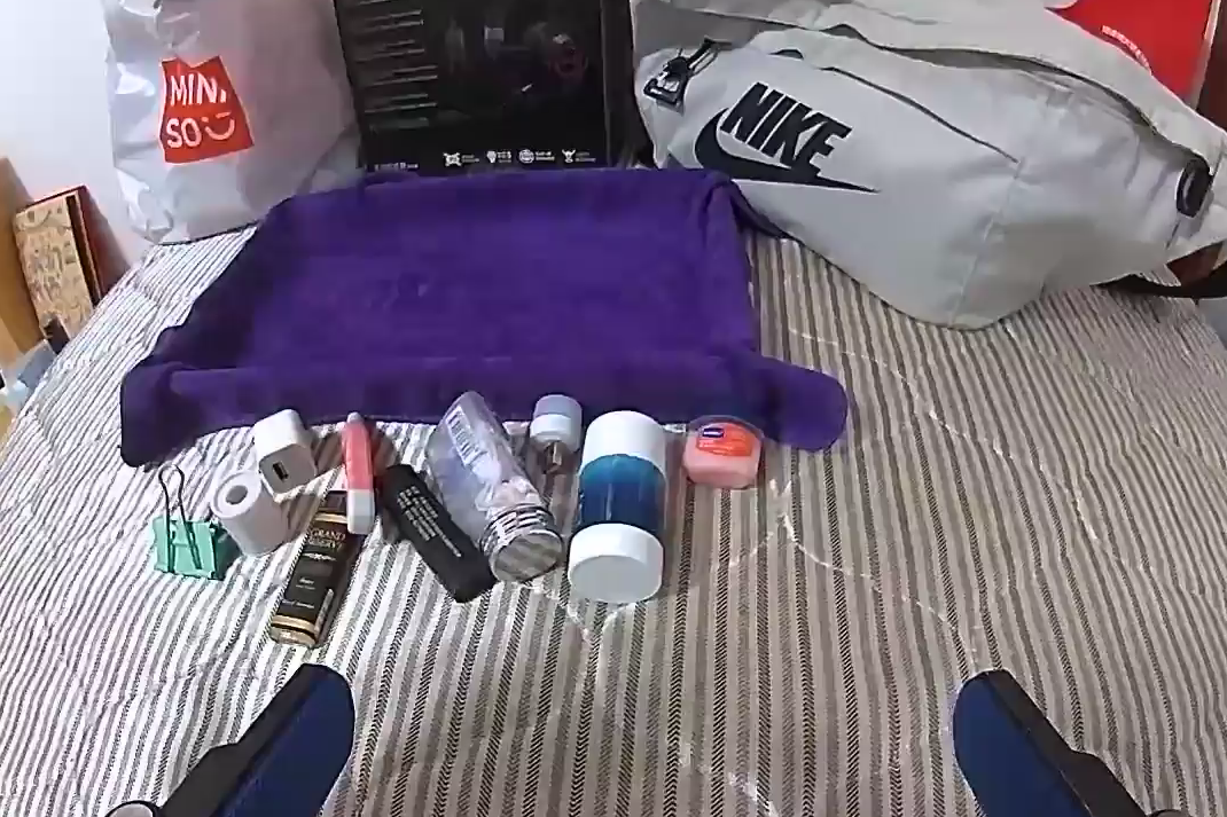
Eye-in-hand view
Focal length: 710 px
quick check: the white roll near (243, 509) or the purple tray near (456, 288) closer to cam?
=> The white roll.
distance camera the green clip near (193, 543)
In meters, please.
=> The camera is 0.281 meters from the green clip near (193, 543).
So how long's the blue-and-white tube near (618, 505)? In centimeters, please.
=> Roughly 8.1 centimeters.
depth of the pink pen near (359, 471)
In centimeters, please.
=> Depth: 29.6 centimeters.
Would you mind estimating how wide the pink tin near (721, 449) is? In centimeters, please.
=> About 3.5 centimeters across.
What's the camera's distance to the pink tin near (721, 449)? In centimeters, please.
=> Estimated at 30.6 centimeters.
